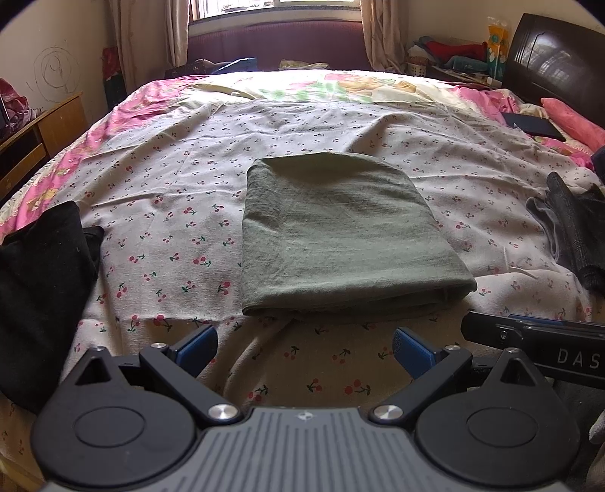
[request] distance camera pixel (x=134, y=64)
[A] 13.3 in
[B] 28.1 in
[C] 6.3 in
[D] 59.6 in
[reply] [D]
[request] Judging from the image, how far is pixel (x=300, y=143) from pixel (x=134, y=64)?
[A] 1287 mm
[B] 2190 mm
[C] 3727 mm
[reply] [B]
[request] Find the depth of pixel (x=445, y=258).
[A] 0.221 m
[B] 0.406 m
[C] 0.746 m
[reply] [A]
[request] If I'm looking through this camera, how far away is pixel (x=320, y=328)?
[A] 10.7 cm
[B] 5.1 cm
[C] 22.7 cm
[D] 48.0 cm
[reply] [C]
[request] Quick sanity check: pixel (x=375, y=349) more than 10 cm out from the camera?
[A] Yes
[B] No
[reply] [A]
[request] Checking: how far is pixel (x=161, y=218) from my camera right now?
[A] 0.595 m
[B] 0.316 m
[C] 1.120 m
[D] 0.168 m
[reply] [B]
